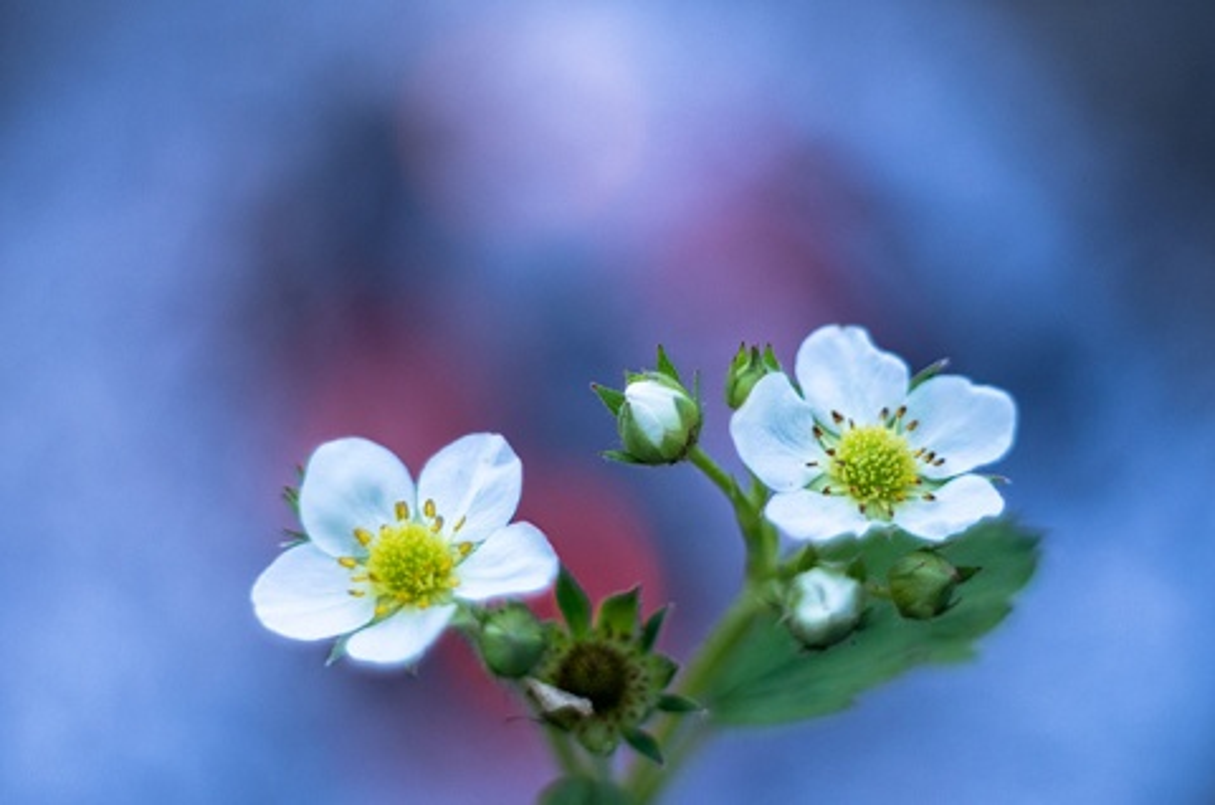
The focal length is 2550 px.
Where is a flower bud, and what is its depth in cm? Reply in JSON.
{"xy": [925, 583], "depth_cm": 15.9}
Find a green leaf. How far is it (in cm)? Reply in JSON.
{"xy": [882, 636], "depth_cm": 17.3}
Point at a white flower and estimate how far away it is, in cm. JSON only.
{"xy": [401, 548], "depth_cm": 16.4}
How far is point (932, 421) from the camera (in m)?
0.171
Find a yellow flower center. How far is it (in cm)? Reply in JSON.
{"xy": [408, 563], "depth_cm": 16.4}
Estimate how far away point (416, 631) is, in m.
0.158
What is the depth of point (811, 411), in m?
0.168
